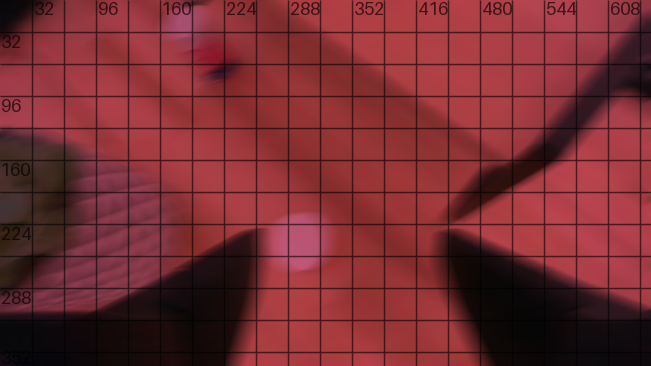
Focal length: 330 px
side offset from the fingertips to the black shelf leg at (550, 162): Right: 0.086 meters.
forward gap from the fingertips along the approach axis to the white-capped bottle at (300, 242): 0.125 meters.
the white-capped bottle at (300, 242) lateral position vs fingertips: Left: 0.028 meters.
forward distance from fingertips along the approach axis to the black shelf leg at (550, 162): 0.038 meters.
